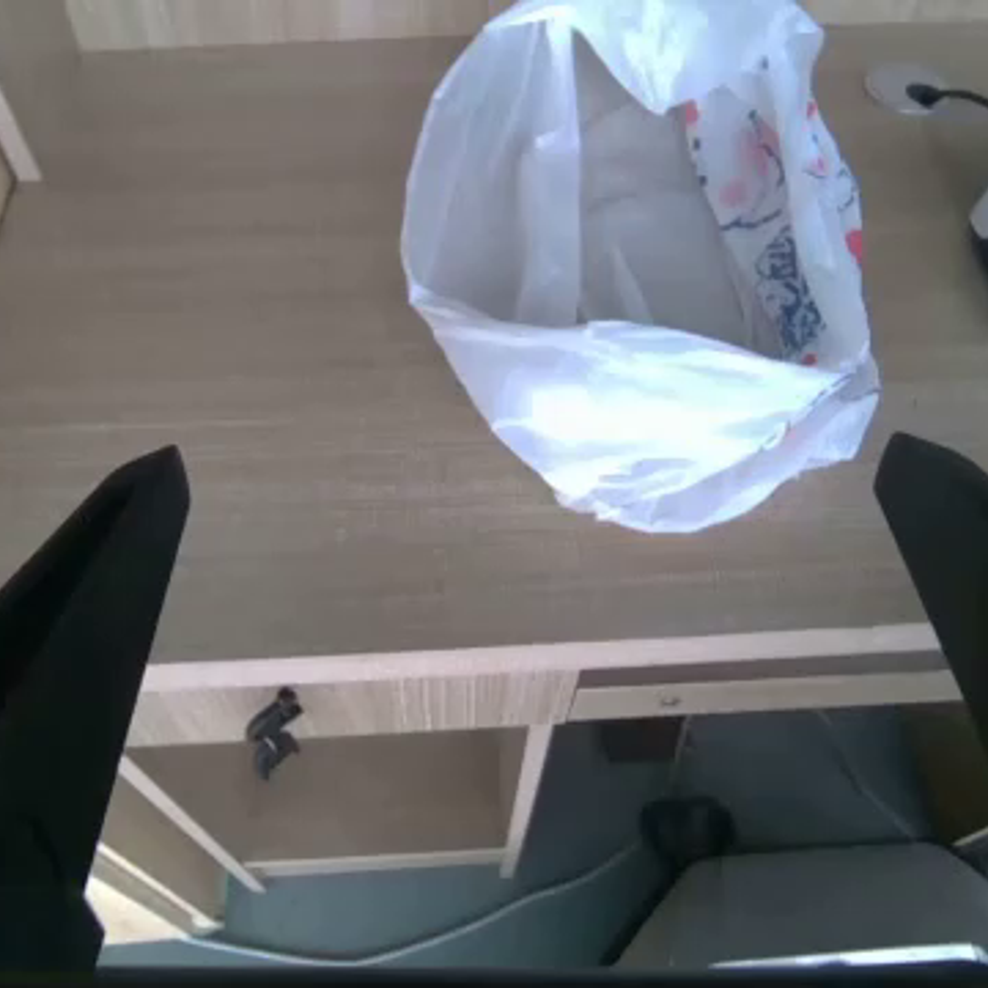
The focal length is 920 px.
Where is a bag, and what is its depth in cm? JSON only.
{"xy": [629, 218], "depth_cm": 52.9}
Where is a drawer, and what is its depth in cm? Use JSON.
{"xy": [514, 698], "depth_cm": 48.5}
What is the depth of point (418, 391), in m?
0.47
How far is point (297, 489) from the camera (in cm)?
43.3
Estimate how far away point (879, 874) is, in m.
0.99
